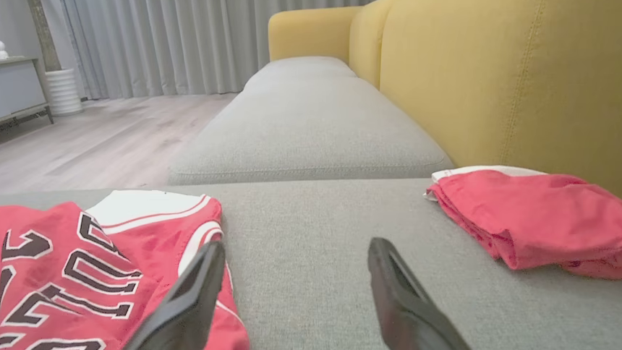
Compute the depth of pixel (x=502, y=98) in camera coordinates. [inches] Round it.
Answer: About 24in
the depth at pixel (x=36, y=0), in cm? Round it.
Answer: About 292cm
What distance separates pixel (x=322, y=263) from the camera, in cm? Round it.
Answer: About 28cm
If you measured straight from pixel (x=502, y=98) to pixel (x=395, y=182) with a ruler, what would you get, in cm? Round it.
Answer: About 28cm
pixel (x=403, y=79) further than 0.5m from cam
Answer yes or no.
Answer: Yes
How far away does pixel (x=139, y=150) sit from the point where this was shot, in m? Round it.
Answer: About 1.96m
